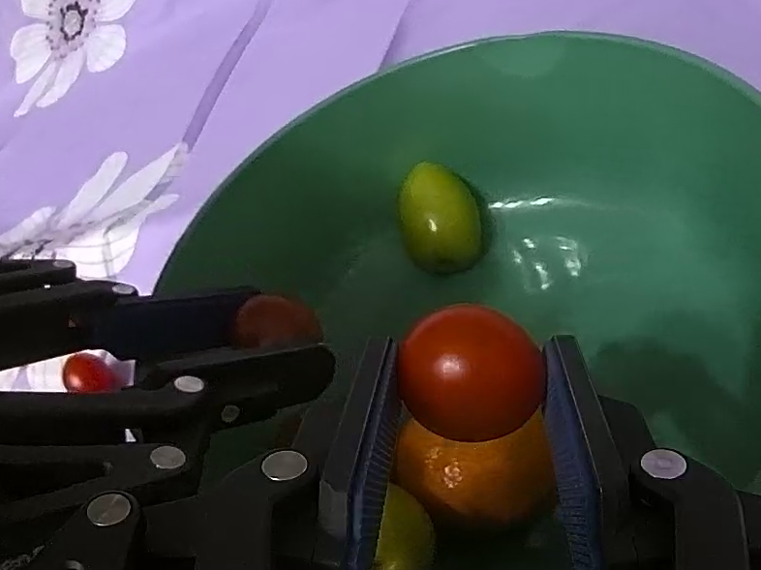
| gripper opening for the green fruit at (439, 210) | 3.3cm. |
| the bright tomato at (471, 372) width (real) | 2.8cm. |
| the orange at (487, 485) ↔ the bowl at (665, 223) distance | 11.9cm. |
